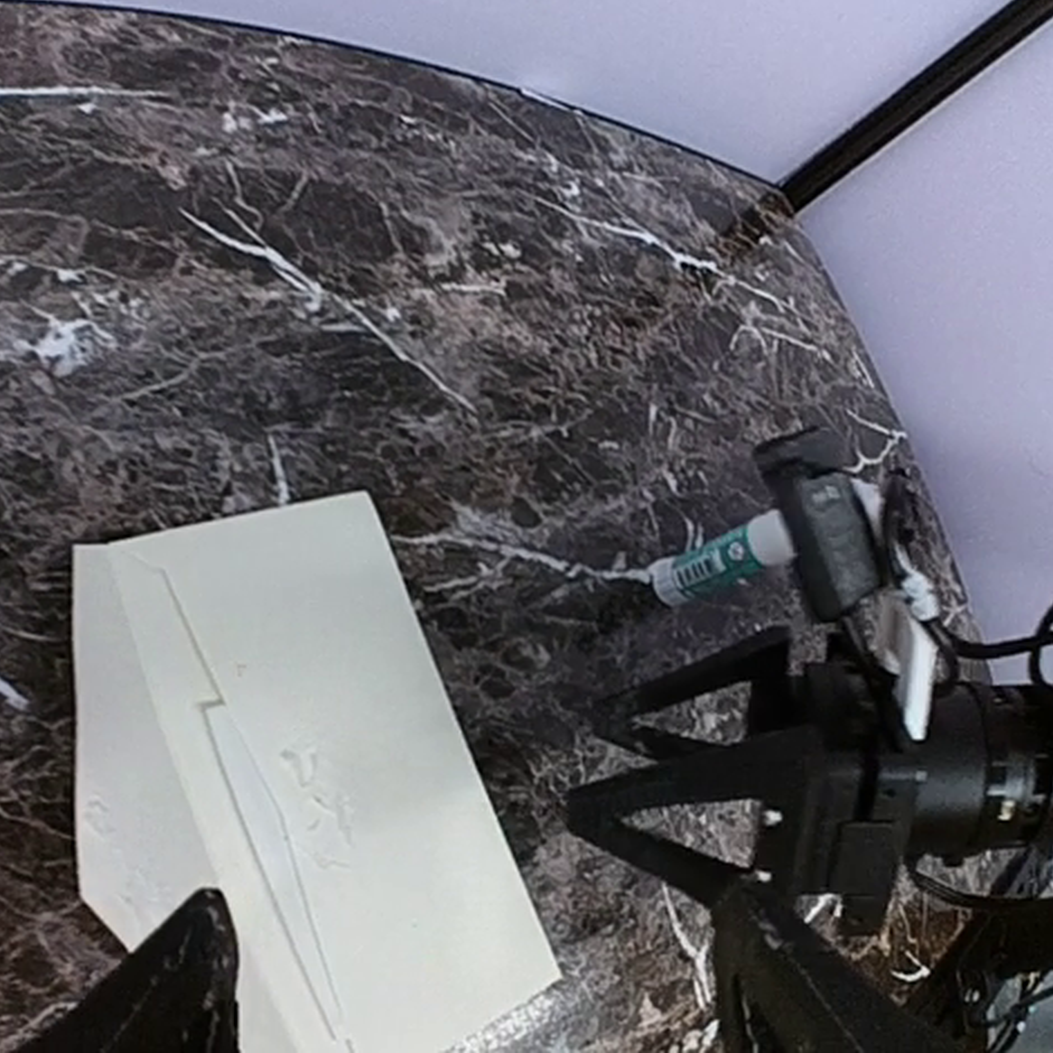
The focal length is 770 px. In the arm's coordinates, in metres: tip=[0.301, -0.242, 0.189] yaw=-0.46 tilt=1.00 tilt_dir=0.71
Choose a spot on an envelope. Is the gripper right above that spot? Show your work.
Envelope: pixel (272, 751)
Where the gripper would land: (201, 889)
Offset right in the image: about 0.022 m
Offset up in the image: about 0.050 m
Image right, in the arm's axes = (cos(yaw), sin(yaw)) = (cos(-0.46), sin(-0.46)) = (0.896, -0.444)
Image up, in the arm's axes = (-sin(yaw), cos(yaw)) = (0.444, 0.896)
Move = offset right * image right + offset up * image up = 0.022 * (0.896, -0.444) + 0.050 * (0.444, 0.896) = (0.042, 0.035) m
New position = tip + move = (0.301, -0.242) + (0.042, 0.035) = (0.343, -0.207) m
Distance to move = sqrt(0.042^2 + 0.035^2) = 0.055 m
Lined up (within 0.02 m)? 0.055 >= 0.02, so no
